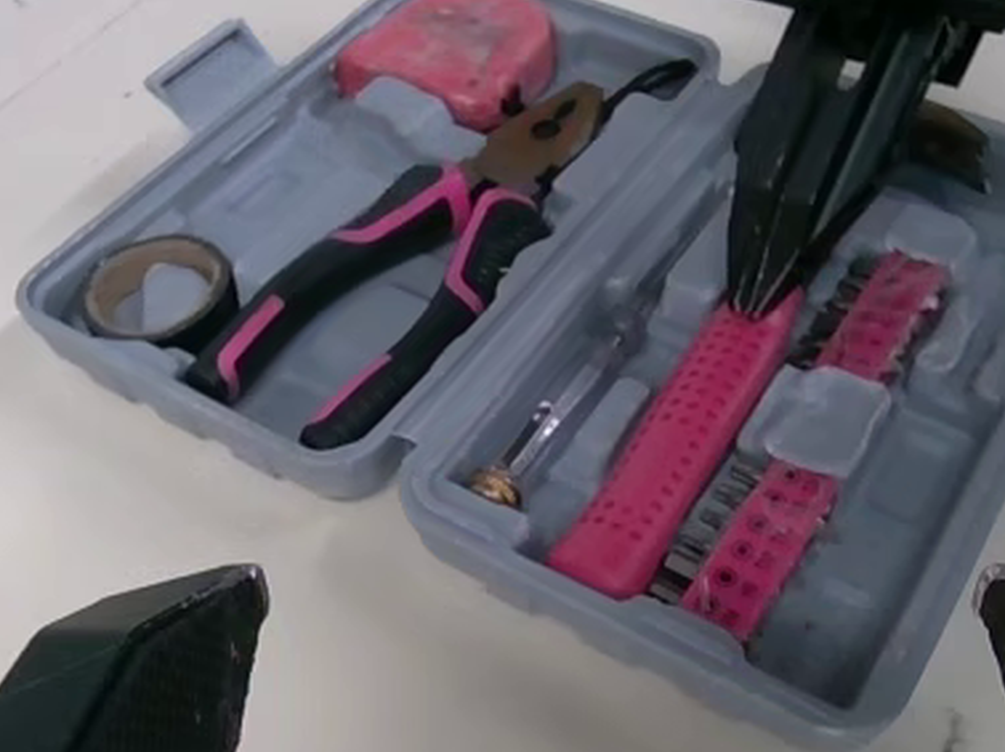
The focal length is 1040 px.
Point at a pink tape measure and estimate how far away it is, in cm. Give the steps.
Pixel: (445, 49)
Endpoints: (372, 26), (551, 75)
Apparent span = √((551 − 372)² + (75 − 26)²) = 186 px
Actual span ≈ 6.4 cm
Distance from the camera = focal length × actual span ÷ apparent span = 1040 × 6.4 ÷ 186 = 35.8 cm
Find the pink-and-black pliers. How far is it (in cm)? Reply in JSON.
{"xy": [317, 280], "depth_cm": 28.5}
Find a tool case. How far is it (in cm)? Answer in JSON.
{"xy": [958, 500], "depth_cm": 23.8}
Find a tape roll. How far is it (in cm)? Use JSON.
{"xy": [160, 285], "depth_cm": 29.5}
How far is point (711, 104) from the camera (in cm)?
31.8
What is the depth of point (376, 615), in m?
0.240
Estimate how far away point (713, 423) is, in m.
0.249
